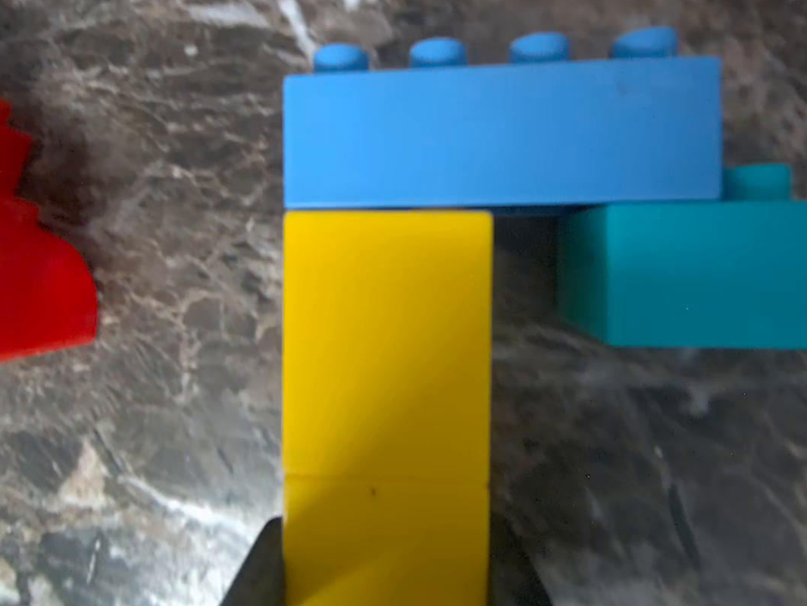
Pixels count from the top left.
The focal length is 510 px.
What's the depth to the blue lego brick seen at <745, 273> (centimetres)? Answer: 7.1 cm
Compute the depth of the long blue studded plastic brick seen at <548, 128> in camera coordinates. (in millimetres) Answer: 74 mm
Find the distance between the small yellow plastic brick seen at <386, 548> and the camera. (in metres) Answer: 0.079 m
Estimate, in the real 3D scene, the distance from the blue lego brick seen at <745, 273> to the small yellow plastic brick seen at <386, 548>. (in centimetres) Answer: 6.4 cm
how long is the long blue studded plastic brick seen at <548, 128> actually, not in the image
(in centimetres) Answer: 6.4 cm
